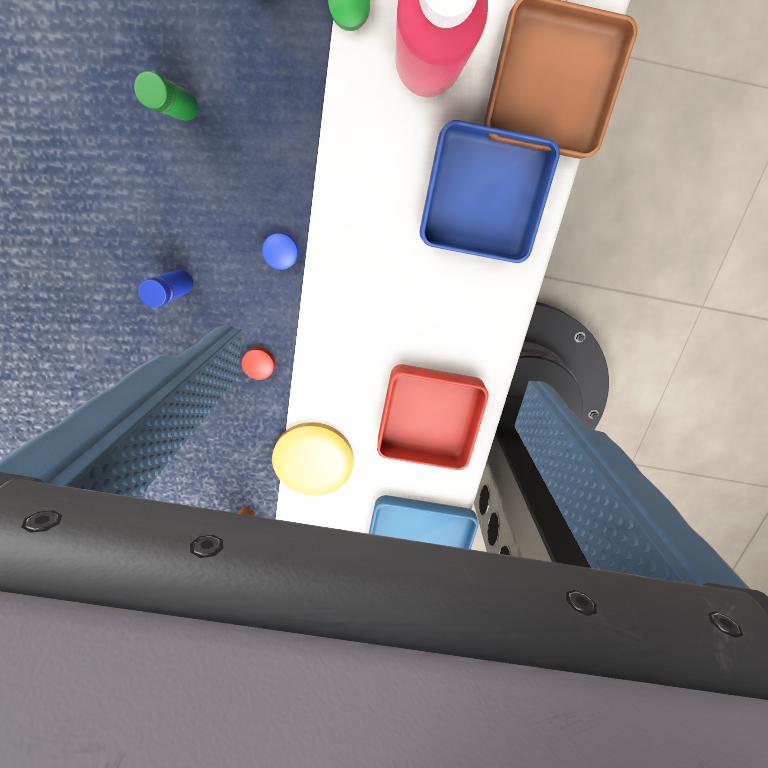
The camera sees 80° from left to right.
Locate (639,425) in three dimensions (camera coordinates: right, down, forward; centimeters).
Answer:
(68.7, 11.2, 123.4)

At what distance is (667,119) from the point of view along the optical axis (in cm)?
96.3

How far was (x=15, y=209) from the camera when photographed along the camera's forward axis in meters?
0.366

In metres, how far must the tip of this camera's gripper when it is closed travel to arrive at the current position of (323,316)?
0.204

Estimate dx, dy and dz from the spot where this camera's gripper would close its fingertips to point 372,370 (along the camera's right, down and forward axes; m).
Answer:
(-0.010, -0.010, 0.207)

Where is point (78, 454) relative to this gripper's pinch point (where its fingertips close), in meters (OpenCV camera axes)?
(-0.066, 0.017, -0.109)

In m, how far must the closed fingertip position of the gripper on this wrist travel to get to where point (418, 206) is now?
0.209

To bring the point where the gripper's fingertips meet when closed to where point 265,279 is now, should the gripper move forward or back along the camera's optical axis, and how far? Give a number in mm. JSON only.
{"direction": "forward", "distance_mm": 176}

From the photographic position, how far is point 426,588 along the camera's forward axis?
0.069 meters

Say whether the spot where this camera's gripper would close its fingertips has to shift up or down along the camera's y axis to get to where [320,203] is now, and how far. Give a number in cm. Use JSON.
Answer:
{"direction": "up", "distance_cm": 14.0}

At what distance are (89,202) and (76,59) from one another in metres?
0.096

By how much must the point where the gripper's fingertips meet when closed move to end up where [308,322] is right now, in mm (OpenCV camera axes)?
(-65, -51, 191)

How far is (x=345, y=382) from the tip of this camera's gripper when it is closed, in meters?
0.214

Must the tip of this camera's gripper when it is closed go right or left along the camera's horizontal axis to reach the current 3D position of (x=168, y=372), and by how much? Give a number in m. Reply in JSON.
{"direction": "left", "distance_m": 0.068}

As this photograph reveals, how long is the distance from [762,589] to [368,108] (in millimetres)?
1843

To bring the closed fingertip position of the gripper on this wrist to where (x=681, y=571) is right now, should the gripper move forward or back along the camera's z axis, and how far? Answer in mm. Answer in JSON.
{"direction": "back", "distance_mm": 107}

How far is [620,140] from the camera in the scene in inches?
38.55

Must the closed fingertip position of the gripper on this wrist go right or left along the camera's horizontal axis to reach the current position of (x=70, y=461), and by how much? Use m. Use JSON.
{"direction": "left", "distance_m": 0.066}

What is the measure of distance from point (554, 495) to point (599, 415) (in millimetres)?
1125

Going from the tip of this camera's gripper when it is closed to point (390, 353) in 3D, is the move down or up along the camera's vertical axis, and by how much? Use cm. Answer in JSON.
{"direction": "up", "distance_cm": 2.5}
